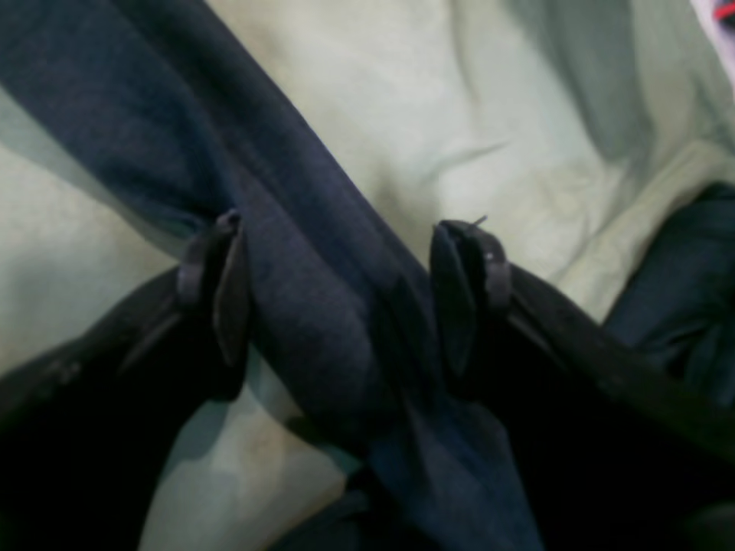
[request] Can you measure the sleeve at <302, 229> to point <170, 112>, in centimetres? Digits only.
[reply] 4.5
[request] need distance point <482, 157> to point <24, 325>
In centimetres, please. Digits only.
[reply] 16.7
[request] Q: distance between point <124, 364> and point <463, 145>, in centimetres? Digits only.
[reply] 14.8
